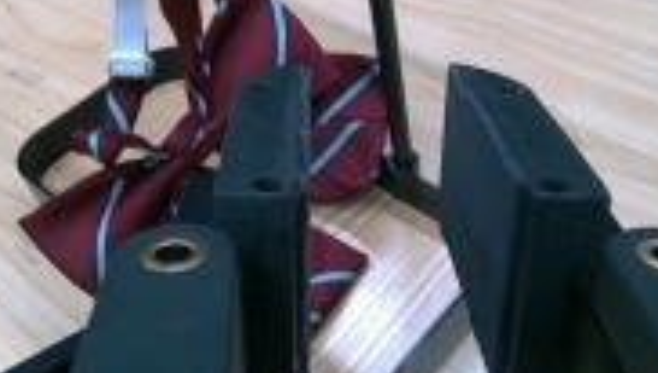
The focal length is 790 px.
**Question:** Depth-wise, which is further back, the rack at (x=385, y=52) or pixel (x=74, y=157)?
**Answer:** pixel (x=74, y=157)

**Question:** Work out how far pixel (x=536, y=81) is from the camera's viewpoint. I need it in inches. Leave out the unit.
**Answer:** 14.8

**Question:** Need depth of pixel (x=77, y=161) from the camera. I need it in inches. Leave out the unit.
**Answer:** 14.4

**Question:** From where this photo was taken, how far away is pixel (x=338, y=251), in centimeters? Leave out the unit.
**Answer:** 30.8

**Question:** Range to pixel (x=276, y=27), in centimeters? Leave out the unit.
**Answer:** 29.5

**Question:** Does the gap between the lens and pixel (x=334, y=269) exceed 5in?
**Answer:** Yes

